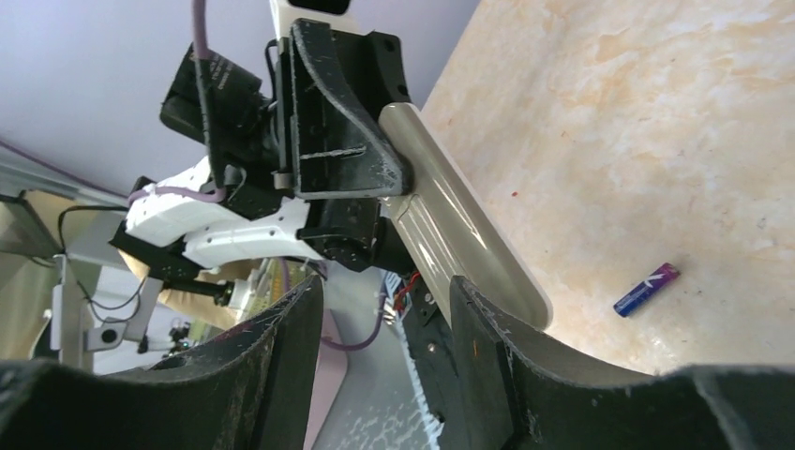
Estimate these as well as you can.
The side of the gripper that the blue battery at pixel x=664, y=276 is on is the right.
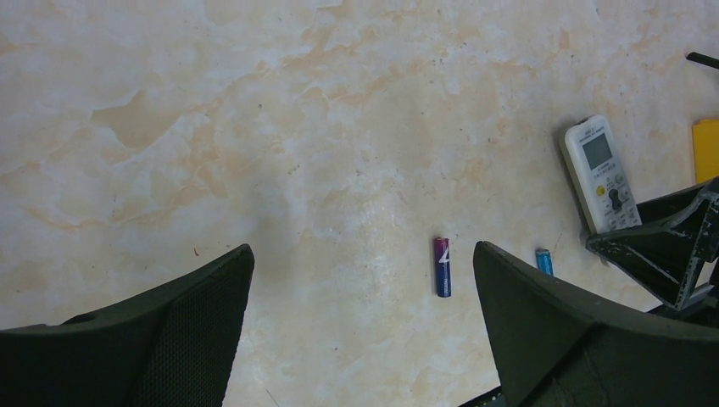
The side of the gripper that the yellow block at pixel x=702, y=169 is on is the right.
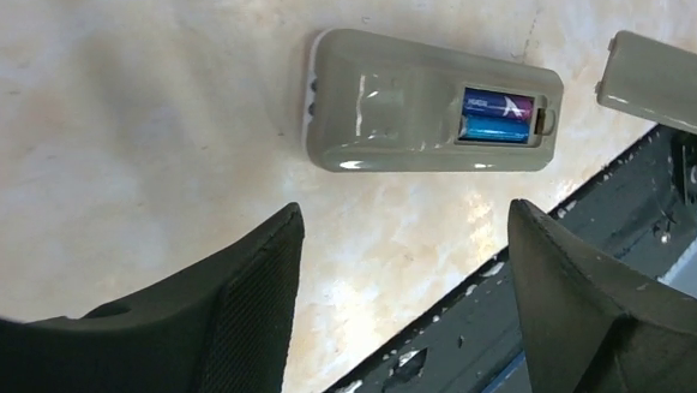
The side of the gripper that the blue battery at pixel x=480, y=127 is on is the right.
